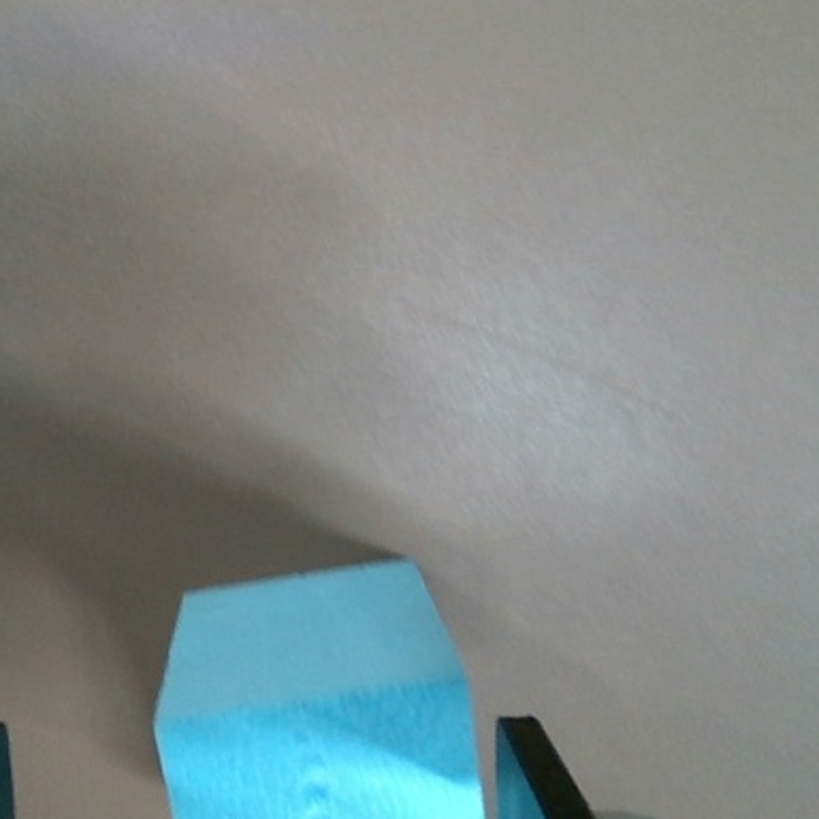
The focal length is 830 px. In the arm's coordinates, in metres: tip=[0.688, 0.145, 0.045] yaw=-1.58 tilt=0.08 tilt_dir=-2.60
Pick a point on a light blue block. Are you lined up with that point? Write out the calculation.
Light blue block: at (312, 736)
Where the gripper would land: (255, 730)
Offset right in the image ≈ 0.011 m
Offset up in the image ≈ 0.005 m
Image right, in the arm's axes = (cos(yaw), sin(yaw)) = (cos(-1.58), sin(-1.58)) = (-0.009, -1.000)
Image up, in the arm's axes = (-sin(yaw), cos(yaw)) = (1.000, -0.009)
Move = offset right × image right + offset up × image up = 0.011 × (-0.009, -1.000) + 0.005 × (1.000, -0.009) = (0.005, -0.011) m
Target = tip + move = (0.688, 0.145) + (0.005, -0.011) = (0.693, 0.134) m
Distance to move = √(0.005² + (-0.011)²) = 0.012 m
Lined up (within 0.02 m)? 0.012 < 0.02, so yes
